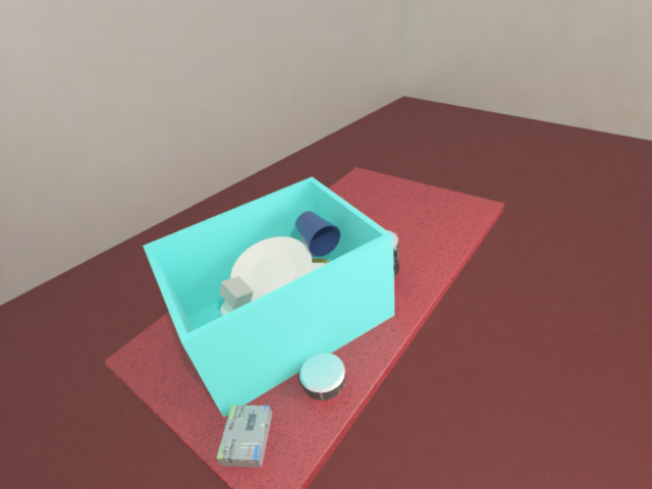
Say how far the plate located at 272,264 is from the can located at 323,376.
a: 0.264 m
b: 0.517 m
a
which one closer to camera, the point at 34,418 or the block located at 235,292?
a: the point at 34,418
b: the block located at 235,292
b
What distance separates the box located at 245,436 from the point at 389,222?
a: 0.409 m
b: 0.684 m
b
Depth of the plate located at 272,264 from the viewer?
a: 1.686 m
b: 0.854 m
b
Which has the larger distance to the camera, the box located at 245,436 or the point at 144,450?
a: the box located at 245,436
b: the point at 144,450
b
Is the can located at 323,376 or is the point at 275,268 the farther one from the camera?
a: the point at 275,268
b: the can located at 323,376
a
